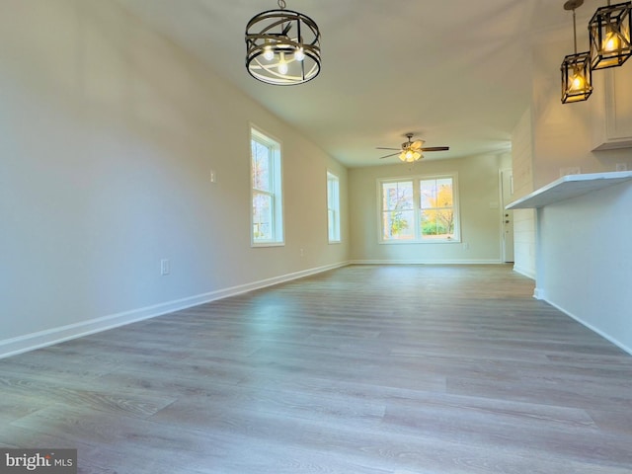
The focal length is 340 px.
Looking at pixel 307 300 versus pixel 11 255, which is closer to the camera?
pixel 11 255

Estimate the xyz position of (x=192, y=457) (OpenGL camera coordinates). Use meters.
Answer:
(-0.34, -0.61, -0.92)

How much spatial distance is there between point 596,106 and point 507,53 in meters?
0.95

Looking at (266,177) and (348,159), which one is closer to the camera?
(266,177)

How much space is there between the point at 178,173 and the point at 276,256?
2.08 metres

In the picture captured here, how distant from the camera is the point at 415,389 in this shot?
132 centimetres

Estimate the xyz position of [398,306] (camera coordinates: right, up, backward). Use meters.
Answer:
(0.73, -0.62, -2.99)

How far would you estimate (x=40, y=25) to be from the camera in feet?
6.89

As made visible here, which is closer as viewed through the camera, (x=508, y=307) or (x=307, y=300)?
(x=508, y=307)

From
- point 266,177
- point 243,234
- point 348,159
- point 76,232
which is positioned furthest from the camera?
point 348,159

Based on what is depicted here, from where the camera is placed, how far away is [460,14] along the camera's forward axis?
275cm

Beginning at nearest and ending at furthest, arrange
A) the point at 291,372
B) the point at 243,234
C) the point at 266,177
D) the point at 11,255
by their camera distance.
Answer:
1. the point at 291,372
2. the point at 11,255
3. the point at 243,234
4. the point at 266,177

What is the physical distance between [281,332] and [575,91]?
9.05 ft

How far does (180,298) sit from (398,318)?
197 cm

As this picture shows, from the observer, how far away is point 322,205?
677 cm

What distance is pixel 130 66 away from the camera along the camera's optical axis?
2.70 metres

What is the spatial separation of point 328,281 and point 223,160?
2303 millimetres

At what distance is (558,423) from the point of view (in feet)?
3.44

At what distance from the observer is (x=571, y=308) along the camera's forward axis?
2.48 m

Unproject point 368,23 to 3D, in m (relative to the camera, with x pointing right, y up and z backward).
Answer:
(0.45, 1.81, -2.85)

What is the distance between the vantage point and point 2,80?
6.22 ft

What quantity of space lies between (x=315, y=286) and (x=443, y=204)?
4873 mm

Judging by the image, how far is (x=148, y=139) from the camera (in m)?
2.83
